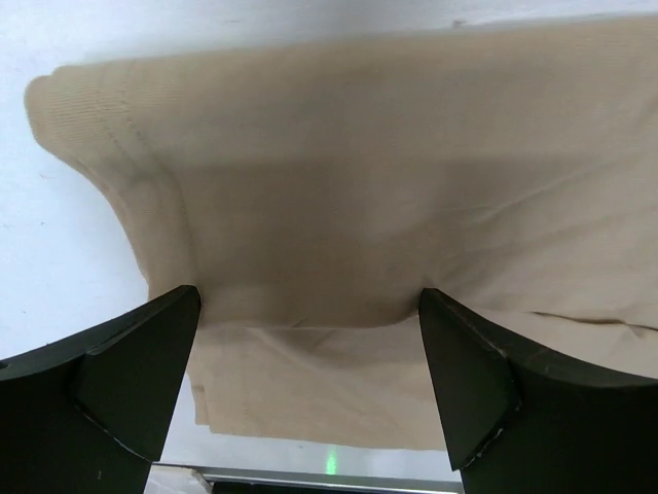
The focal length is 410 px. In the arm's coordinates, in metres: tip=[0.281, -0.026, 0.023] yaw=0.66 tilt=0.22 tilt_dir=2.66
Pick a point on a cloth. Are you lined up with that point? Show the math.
Cloth: pixel (316, 182)
Spot straight below the gripper: (308, 285)
Gap right in the picture ~ 0.004 m
Gap up in the picture ~ 0.044 m
Picture right, in the arm's axes = (cos(yaw), sin(yaw)) = (cos(0.66), sin(0.66)) = (0.790, 0.613)
Picture up, in the arm's axes = (-sin(yaw), cos(yaw)) = (-0.613, 0.790)
Move = gap right * picture right + gap up * picture up = 0.004 * (0.790, 0.613) + 0.044 * (-0.613, 0.790) = (-0.024, 0.037) m
New position = tip + move = (0.281, -0.026) + (-0.024, 0.037) = (0.257, 0.011) m
Length of the move = sqrt((-0.024)**2 + 0.037**2) = 0.044 m
Lined up (within 0.02 m)? 0.044 >= 0.02, so no
